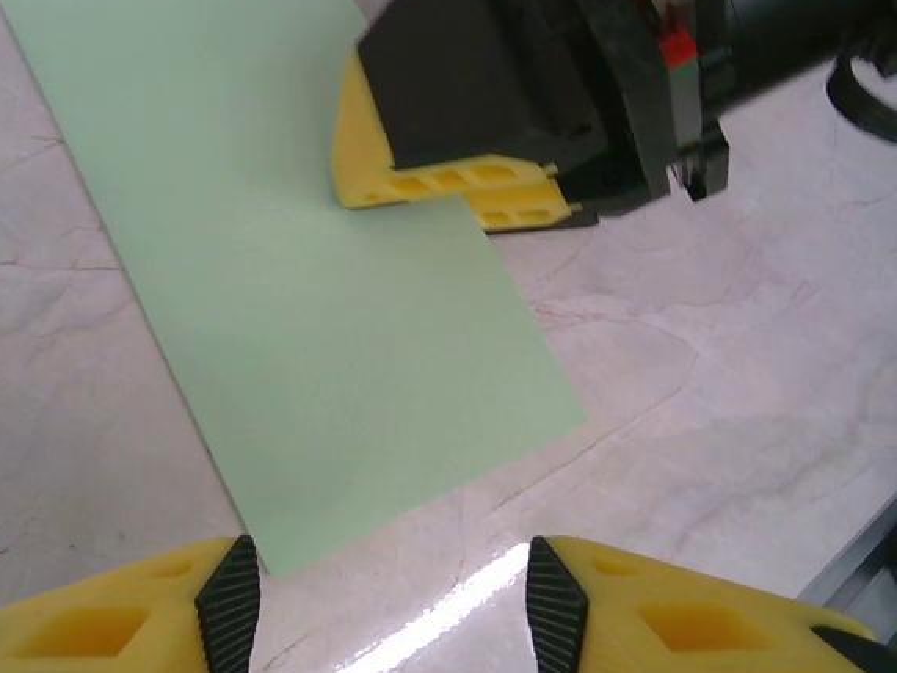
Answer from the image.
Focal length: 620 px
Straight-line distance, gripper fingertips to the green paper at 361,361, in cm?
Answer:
10.8 cm
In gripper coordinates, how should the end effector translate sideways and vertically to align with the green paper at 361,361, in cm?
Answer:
left: 0.8 cm, down: 2.2 cm
